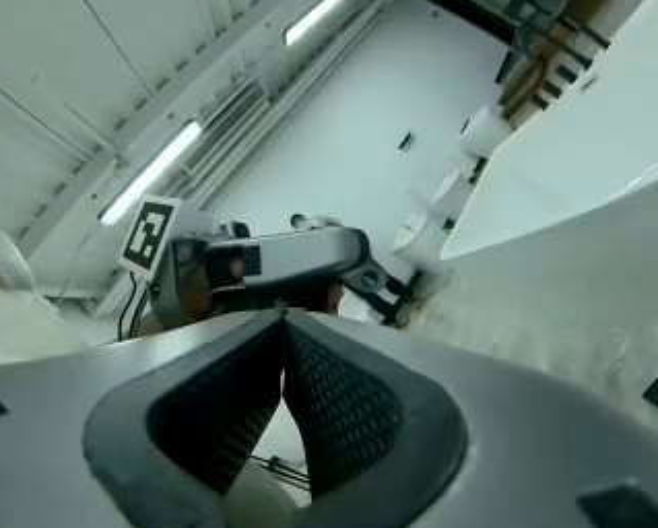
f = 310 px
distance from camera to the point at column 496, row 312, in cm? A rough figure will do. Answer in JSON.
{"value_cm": 189}
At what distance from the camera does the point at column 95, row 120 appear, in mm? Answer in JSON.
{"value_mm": 1763}
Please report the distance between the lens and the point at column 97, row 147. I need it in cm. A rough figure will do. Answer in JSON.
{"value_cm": 197}
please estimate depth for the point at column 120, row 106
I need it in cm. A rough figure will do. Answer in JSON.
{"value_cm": 186}
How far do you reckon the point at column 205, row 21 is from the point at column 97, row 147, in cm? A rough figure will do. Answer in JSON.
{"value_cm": 139}
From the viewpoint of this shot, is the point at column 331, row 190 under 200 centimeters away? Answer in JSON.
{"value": false}
